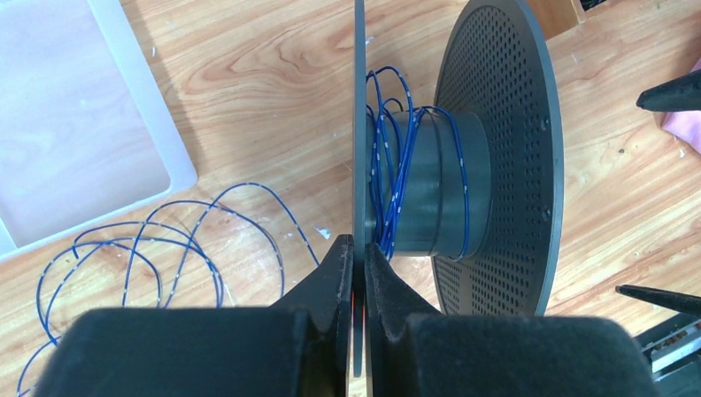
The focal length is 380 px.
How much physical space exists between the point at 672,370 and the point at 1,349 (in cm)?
60.2

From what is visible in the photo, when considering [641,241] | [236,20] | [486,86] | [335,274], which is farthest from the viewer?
[641,241]

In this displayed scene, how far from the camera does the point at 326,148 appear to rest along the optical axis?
0.31m

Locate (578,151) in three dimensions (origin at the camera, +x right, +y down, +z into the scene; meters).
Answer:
(0.205, -0.043, 0.335)

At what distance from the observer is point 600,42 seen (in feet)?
1.07

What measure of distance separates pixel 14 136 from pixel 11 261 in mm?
96

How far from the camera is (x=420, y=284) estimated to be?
13.09 inches

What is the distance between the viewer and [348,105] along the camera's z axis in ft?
1.02

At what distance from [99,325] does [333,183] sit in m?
0.28

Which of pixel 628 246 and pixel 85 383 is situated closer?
pixel 85 383

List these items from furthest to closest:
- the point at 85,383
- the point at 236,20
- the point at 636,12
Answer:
1. the point at 636,12
2. the point at 236,20
3. the point at 85,383

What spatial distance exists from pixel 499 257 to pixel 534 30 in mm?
90

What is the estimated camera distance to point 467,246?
179 millimetres

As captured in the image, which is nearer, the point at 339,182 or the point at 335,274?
the point at 335,274

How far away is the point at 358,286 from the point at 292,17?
253 mm

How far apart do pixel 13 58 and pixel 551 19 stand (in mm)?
408

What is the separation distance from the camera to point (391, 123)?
0.583 feet

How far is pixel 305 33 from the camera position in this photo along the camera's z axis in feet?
0.99

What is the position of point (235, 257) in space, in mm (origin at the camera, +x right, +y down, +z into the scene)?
(-94, 48, 315)

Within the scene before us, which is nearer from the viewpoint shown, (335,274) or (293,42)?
(335,274)

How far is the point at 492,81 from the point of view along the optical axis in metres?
0.17

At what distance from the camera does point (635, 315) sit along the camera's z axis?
0.36 meters

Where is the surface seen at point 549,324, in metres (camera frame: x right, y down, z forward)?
(0.018, 0.011, 0.034)
